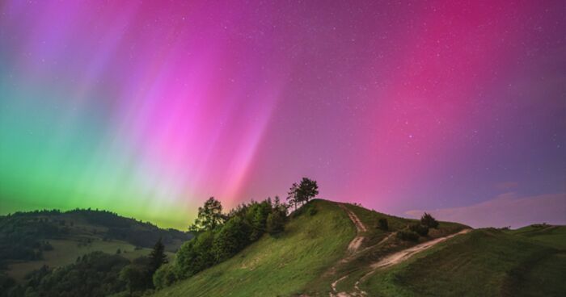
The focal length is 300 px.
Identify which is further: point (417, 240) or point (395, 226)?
point (395, 226)

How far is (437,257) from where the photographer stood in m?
39.7

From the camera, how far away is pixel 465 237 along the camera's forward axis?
47.2m

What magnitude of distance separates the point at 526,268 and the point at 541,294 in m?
7.43

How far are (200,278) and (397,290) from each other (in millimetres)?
59907

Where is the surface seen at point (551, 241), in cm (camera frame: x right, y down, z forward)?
(5015, 1742, 5588)

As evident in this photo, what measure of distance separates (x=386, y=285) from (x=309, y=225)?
1866 inches

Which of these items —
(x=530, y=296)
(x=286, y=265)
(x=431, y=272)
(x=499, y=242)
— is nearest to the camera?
(x=530, y=296)

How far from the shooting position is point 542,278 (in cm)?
3438

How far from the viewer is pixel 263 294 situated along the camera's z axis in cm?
4316

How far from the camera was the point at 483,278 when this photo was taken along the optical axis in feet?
111

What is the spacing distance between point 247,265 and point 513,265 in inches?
1964

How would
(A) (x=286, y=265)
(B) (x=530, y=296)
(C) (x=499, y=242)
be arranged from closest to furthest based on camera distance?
(B) (x=530, y=296) → (C) (x=499, y=242) → (A) (x=286, y=265)

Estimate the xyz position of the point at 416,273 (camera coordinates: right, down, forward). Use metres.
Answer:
(15.51, 14.48, 34.72)

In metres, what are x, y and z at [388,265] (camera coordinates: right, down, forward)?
(14.20, 15.72, 40.31)

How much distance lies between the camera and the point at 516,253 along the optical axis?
136 feet

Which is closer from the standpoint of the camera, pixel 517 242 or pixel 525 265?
pixel 525 265

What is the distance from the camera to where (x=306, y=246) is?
6325 centimetres

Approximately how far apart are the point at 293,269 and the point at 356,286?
19417 millimetres

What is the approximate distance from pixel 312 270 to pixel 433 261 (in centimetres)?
1686

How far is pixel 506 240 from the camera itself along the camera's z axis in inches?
1858

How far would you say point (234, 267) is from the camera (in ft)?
236
